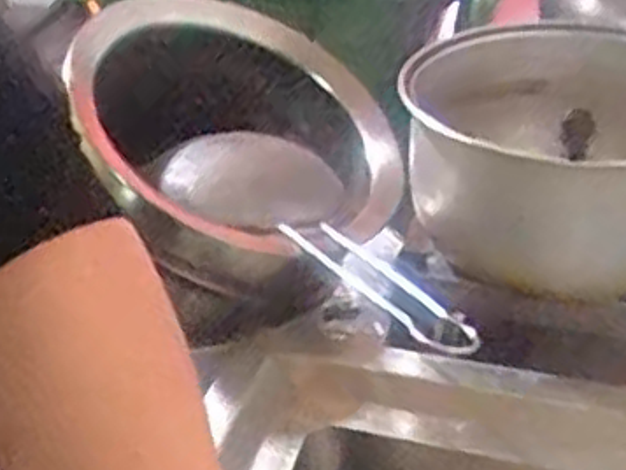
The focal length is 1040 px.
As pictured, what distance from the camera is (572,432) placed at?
0.663 metres

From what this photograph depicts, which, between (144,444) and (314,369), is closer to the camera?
(144,444)

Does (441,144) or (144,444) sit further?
(441,144)

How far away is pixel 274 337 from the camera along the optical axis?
2.443ft

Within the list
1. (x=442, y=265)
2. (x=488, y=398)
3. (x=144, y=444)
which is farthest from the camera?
(x=442, y=265)

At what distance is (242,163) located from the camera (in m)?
0.813

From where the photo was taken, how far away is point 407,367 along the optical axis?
0.715 m

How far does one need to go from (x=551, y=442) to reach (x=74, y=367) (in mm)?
376

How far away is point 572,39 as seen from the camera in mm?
848

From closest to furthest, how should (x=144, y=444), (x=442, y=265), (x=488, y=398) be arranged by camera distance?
(x=144, y=444), (x=488, y=398), (x=442, y=265)

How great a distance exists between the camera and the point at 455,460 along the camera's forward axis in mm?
673

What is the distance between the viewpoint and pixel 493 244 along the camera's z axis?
741mm

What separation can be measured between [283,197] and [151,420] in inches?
17.55

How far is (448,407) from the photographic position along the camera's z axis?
689 millimetres

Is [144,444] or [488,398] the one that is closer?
[144,444]

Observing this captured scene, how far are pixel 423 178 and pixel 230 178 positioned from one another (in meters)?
0.154

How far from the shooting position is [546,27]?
867mm

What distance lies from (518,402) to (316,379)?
139mm

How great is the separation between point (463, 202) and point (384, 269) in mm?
70

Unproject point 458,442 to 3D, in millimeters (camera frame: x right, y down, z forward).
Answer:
(95, 136, 672)

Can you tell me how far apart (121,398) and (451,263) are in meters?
0.429

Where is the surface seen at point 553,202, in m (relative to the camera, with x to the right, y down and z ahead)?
(0.161, -0.021, 0.704)

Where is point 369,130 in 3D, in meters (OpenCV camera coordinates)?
(0.045, -0.084, 0.856)
